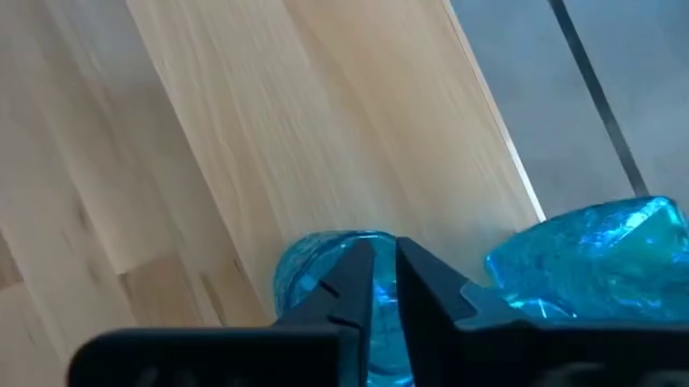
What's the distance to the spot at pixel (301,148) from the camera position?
Looks like 21.6 cm.
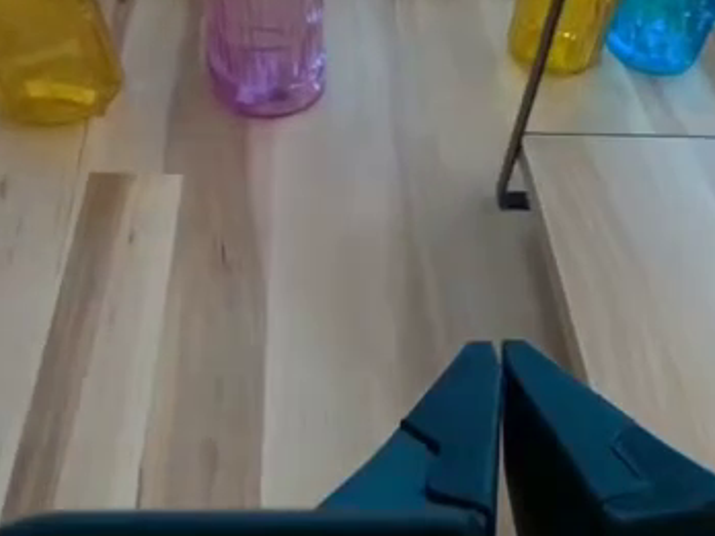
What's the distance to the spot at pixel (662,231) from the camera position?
Looks like 28.1 cm.
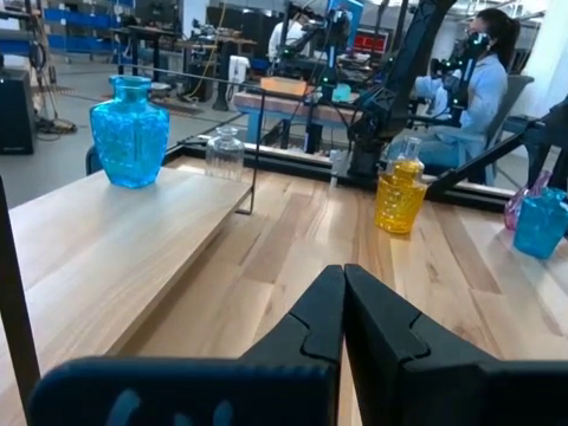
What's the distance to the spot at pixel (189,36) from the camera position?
Looks like 460.7 cm.
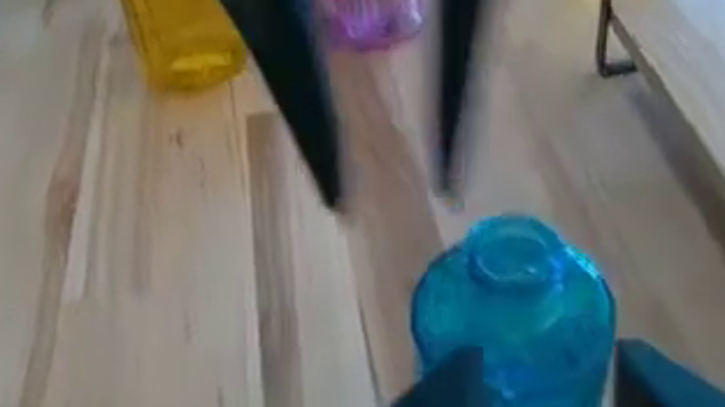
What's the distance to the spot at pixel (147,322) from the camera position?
Looks like 35.1 cm.
